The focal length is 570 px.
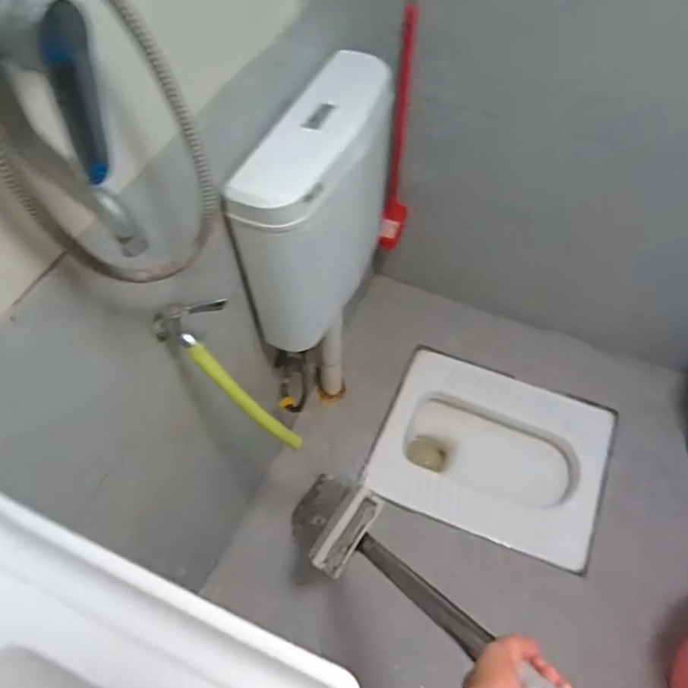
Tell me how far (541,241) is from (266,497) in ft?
2.91

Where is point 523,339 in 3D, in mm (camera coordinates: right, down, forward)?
(474, -11, 1499)

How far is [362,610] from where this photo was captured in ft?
3.89

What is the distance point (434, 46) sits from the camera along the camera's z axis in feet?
3.77

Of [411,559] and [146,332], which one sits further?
[411,559]

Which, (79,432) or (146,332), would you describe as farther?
(146,332)

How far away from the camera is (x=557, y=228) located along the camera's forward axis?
53.34 inches

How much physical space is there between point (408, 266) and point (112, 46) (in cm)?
110.0

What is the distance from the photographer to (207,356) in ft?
2.41

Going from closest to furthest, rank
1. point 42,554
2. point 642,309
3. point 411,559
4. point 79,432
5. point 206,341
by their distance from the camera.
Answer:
1. point 42,554
2. point 79,432
3. point 206,341
4. point 411,559
5. point 642,309

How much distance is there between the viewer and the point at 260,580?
1.17 m

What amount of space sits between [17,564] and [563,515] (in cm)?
113.1

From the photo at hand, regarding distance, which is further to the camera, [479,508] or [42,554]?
[479,508]

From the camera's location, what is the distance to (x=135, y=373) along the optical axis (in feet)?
2.37

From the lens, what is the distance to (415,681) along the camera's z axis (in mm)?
1140

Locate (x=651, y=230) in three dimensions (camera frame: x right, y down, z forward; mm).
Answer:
(682, -251, 1258)

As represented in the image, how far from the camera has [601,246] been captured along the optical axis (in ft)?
4.35

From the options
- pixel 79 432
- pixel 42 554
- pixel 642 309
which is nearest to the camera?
pixel 42 554

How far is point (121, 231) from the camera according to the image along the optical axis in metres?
0.44

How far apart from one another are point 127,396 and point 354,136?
1.548 ft

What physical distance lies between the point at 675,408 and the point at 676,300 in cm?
26.4

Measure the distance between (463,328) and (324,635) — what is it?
2.702 feet

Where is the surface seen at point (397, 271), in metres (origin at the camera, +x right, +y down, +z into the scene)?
(0.148, -0.201, 1.574)
